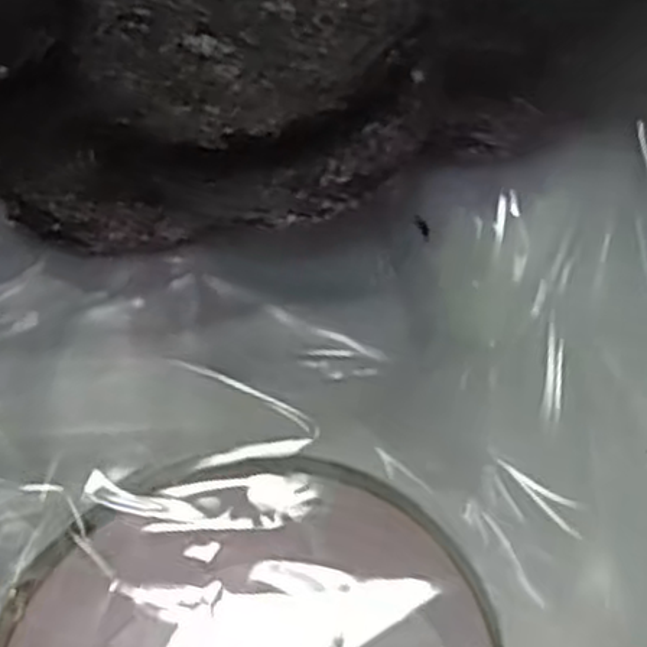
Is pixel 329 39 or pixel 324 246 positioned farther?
pixel 324 246

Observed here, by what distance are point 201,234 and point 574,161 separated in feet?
0.785

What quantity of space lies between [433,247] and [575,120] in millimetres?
138

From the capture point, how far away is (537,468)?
0.507 metres

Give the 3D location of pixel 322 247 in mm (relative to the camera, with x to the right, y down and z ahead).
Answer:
(0, -46, 619)

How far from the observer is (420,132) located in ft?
1.884

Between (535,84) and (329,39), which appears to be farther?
(535,84)

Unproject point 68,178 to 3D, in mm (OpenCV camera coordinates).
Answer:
(-153, -88, 625)

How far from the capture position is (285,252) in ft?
2.031

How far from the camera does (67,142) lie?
2.100ft

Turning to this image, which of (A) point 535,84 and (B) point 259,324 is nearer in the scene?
(B) point 259,324

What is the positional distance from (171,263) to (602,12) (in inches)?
12.86

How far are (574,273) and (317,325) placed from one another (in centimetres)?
15.5

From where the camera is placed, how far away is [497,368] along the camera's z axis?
548 mm

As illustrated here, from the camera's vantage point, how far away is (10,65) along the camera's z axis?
0.672m

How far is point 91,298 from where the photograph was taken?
621mm

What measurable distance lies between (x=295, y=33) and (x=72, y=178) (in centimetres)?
16.7

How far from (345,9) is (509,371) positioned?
8.35 inches

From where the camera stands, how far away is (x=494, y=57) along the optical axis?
24.74 inches

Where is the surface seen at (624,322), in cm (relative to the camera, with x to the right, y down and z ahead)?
(16.9, -0.1, 58.4)

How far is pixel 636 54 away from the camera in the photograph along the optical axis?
0.671 metres
